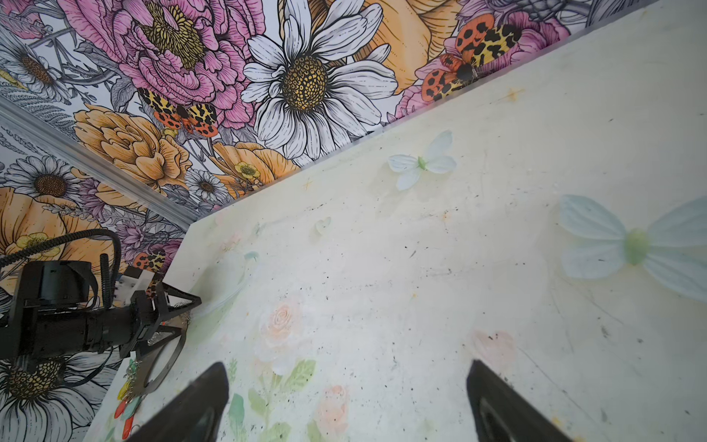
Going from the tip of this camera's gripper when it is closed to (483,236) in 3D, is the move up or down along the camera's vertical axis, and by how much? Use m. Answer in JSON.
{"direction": "up", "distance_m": 0.048}

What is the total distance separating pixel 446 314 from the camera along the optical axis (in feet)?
0.841

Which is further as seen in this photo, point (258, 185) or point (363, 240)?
point (258, 185)

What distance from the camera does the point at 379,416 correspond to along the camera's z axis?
245 millimetres

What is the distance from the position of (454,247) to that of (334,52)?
0.355 metres

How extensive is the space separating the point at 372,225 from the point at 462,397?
222mm

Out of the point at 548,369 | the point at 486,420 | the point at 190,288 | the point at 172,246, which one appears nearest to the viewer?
the point at 486,420

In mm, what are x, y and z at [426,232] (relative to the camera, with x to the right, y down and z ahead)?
(102, -1, 316)

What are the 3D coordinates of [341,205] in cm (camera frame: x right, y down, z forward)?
(-0.9, -4.6, 43.5)

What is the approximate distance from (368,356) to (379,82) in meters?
0.418

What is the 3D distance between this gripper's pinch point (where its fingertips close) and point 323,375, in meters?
0.235

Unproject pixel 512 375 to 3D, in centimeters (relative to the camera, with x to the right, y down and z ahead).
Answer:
(13.8, 11.0, 20.6)

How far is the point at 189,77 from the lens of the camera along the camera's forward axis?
0.475 metres

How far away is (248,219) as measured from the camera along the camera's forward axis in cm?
60.8

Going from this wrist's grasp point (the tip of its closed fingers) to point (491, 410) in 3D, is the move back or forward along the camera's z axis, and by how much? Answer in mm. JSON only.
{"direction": "back", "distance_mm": 19}

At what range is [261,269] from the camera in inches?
18.75

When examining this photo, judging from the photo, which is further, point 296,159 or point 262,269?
point 296,159

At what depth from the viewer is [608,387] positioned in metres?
0.174

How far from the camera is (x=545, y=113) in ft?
0.999

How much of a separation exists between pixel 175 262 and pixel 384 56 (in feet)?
2.451

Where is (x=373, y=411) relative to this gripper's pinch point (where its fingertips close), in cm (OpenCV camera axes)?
(2.9, 11.7, 15.6)

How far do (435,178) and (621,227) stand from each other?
0.622 ft

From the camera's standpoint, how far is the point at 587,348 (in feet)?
0.621

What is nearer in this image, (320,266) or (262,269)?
(320,266)

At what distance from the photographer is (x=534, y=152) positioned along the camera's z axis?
0.288 m

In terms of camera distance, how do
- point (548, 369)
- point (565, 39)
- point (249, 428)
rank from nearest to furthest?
point (548, 369) < point (249, 428) < point (565, 39)

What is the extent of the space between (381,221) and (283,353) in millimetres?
224
